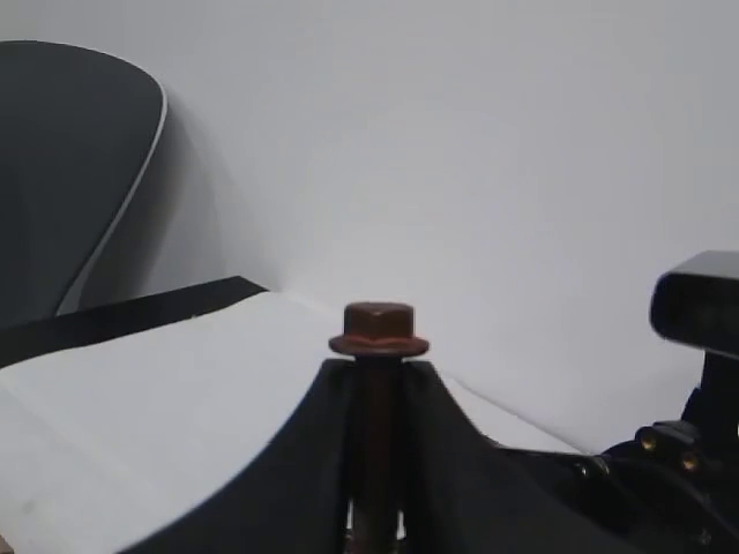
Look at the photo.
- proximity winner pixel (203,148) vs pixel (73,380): pixel (73,380)
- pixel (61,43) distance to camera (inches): 35.2
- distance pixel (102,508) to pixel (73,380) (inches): 6.1
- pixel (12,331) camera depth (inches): 21.7
